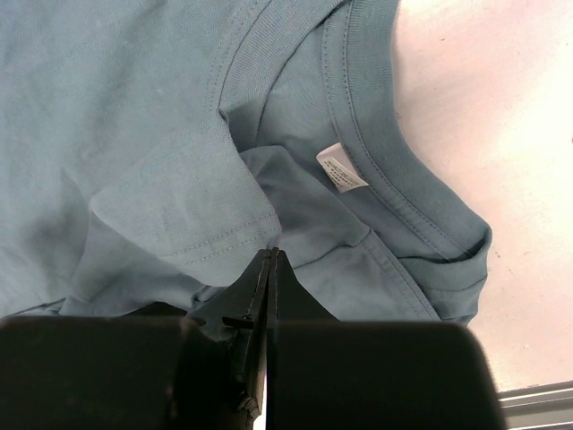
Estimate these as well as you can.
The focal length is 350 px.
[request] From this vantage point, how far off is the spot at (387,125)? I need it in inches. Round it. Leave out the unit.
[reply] 6
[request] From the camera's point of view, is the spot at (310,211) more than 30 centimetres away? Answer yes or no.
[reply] no
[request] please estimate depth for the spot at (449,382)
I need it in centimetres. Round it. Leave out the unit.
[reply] 3
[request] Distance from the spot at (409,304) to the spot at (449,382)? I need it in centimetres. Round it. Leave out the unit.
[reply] 18
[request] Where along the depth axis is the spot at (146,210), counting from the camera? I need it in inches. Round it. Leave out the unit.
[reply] 6
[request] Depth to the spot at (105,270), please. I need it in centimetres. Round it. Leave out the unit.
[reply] 23
